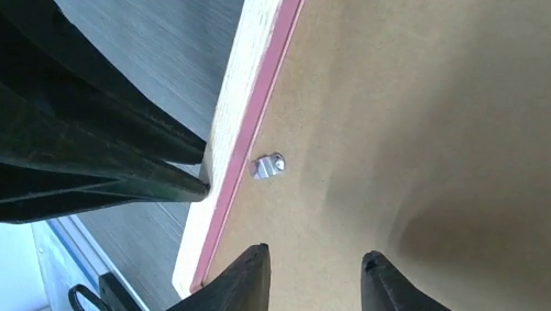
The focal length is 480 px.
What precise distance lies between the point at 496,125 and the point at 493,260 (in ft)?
0.124

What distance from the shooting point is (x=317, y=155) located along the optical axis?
168 millimetres

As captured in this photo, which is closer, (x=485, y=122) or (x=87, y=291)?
(x=485, y=122)

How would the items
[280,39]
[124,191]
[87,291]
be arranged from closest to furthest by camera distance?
[280,39] → [124,191] → [87,291]

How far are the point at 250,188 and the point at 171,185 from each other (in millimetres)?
34

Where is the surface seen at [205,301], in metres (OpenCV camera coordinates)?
(-0.014, 0.031, 0.098)

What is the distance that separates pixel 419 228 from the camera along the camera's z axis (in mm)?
138

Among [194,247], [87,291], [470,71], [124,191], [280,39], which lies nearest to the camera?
[470,71]

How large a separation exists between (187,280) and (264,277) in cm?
12.9

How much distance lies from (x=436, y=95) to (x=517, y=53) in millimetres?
23

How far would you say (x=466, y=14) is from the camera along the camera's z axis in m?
0.113

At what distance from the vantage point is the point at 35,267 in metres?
0.634

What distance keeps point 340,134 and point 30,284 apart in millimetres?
621

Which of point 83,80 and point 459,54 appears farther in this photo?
point 83,80

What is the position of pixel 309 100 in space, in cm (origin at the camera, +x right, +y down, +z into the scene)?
(1.2, -1.8, 16.4)

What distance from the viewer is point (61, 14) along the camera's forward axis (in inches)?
6.26

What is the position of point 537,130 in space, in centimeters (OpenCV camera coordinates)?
(6.1, -0.6, 10.7)

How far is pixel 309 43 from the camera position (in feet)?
0.513

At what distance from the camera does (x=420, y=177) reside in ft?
0.440

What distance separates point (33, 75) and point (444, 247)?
138 mm

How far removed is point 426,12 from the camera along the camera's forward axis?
4.77 inches

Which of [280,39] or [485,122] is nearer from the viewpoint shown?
[485,122]

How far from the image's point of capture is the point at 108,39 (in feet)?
0.955
